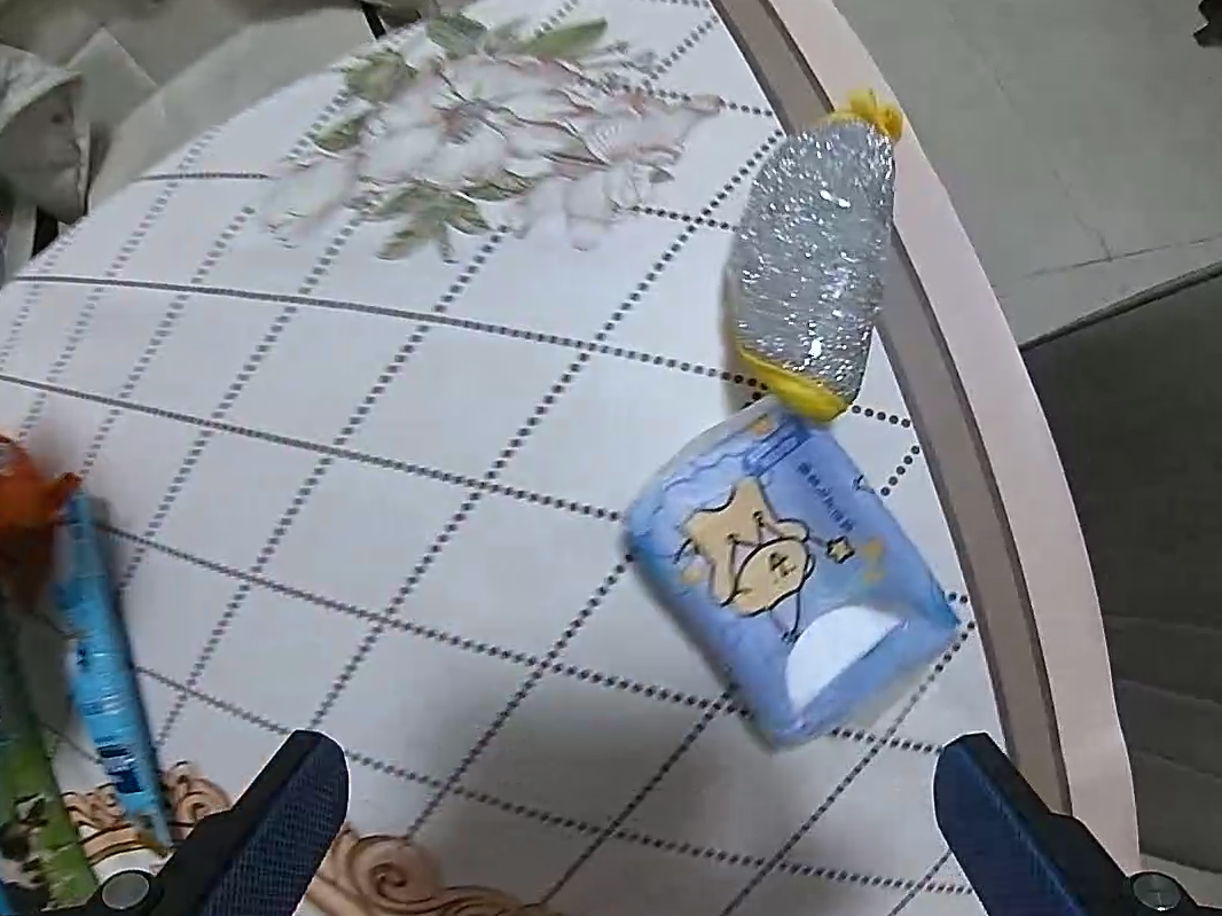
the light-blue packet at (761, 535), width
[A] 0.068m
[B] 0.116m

[A]

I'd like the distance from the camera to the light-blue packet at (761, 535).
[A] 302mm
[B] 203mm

[B]

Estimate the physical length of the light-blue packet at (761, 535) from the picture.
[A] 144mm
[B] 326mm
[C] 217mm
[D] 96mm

[D]

